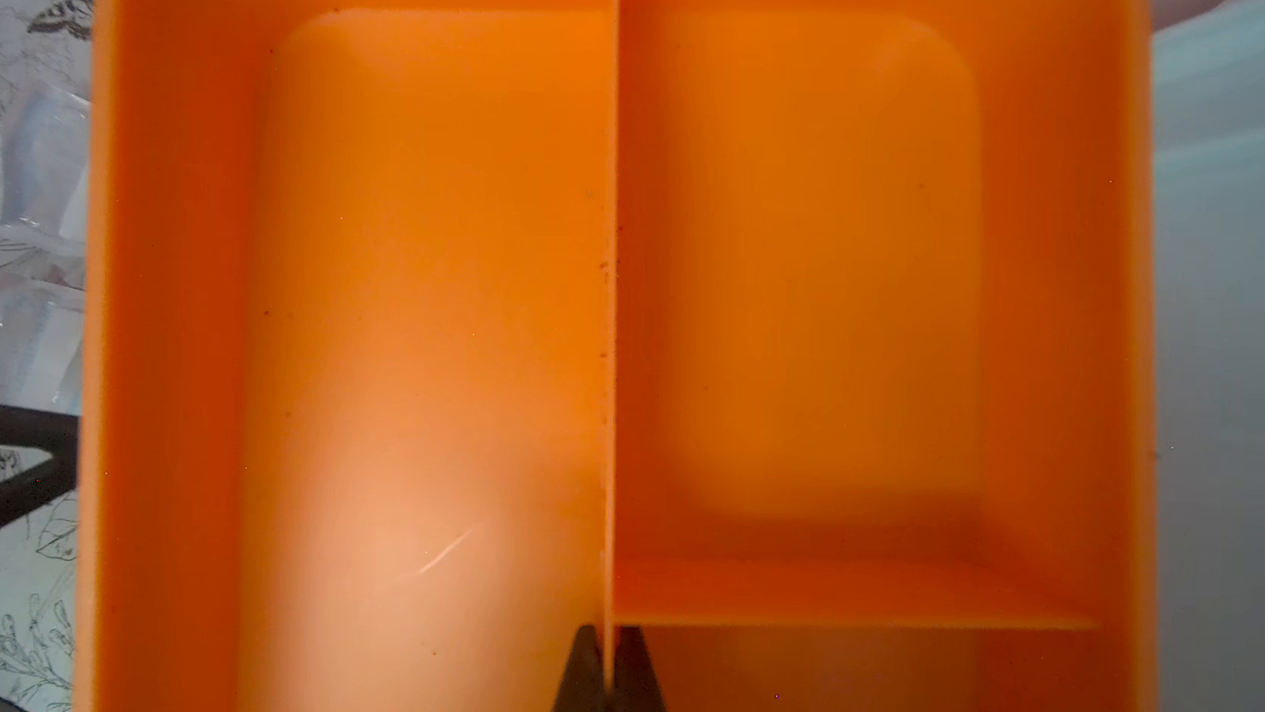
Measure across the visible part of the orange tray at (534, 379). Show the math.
True size ≈ 15.6 cm
Edges: (86, 374), (1150, 374)
Size in the image = 1150 − 86 = 1064 px
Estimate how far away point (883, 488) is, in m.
0.097
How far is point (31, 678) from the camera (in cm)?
28.6
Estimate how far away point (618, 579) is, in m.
0.093
